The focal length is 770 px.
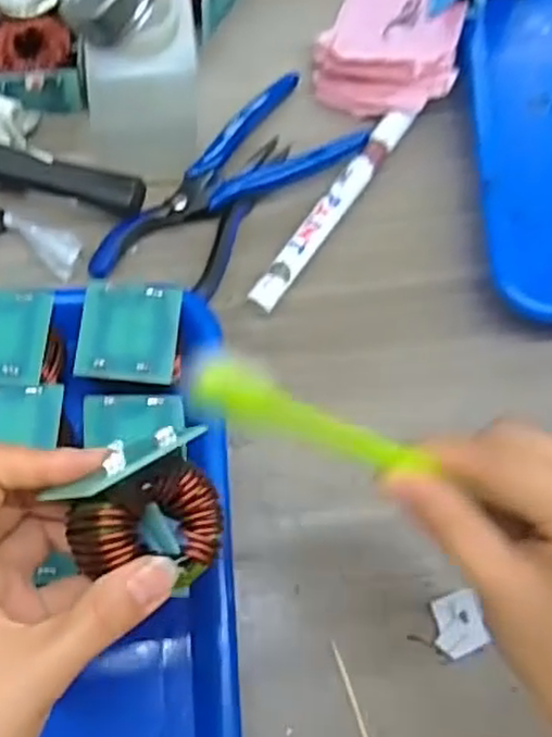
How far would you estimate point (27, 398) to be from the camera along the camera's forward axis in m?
0.336

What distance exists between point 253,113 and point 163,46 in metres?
0.087

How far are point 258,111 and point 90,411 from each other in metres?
0.207

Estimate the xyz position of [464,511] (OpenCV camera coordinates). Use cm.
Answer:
(5.5, 4.5, 24.3)

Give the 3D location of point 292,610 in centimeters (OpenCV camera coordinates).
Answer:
(0.7, 11.8, 36.4)

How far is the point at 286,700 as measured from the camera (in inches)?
13.82

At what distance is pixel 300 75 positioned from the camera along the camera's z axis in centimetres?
48.3

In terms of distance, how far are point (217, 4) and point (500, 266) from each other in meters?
0.218

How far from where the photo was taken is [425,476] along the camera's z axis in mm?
248

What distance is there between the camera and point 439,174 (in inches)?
18.64

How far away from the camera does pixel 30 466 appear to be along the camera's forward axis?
0.754 ft

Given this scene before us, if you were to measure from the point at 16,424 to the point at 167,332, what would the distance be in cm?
8.2

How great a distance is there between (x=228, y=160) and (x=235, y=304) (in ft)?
0.267

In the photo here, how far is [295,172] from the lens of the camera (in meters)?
0.443

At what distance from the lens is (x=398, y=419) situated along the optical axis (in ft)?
1.274

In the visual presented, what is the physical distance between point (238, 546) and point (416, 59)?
27.5 cm

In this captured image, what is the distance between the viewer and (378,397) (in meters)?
0.396

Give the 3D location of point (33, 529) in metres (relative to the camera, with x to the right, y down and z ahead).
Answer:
(-0.087, 0.058, 0.259)
